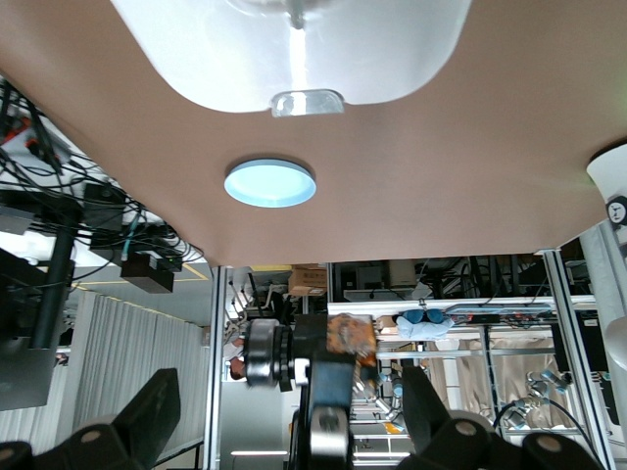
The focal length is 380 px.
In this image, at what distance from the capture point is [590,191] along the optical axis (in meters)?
0.865

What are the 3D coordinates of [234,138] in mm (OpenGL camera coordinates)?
(-138, 167, -647)

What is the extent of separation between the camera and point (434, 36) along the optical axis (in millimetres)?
275

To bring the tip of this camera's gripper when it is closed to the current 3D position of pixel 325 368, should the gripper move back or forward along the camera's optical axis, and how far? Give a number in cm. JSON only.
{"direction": "forward", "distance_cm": 16.9}

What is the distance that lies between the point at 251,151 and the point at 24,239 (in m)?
0.913

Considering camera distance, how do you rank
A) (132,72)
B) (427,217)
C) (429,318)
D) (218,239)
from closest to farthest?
(132,72) < (427,217) < (218,239) < (429,318)

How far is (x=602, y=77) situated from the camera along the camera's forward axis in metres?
0.531

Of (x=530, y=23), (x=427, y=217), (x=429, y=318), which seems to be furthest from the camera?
(x=429, y=318)

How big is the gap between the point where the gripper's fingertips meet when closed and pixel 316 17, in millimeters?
231

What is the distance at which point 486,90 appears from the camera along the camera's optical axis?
1.794 feet

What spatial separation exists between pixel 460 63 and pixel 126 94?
0.467 metres

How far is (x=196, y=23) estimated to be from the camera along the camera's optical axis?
0.261 m

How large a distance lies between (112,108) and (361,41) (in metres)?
0.450

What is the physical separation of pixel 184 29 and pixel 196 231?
83.5cm

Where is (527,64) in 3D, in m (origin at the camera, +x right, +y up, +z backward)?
(0.283, 0.230, -0.501)

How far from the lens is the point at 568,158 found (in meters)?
0.728

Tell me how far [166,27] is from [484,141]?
572 millimetres

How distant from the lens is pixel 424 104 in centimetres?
57.4

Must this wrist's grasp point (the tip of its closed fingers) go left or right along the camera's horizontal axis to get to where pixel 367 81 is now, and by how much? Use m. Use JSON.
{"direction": "right", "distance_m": 0.054}

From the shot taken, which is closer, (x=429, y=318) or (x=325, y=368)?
(x=325, y=368)

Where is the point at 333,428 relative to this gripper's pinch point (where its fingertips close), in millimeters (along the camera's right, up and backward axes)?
(26, -100, -150)

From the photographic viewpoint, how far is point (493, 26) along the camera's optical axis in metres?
0.445

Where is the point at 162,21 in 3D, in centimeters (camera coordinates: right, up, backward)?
(-10.6, 14.8, -25.8)

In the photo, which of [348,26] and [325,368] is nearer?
[348,26]

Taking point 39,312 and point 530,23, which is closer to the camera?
point 530,23

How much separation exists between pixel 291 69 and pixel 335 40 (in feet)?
0.143

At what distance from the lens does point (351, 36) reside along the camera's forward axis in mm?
275
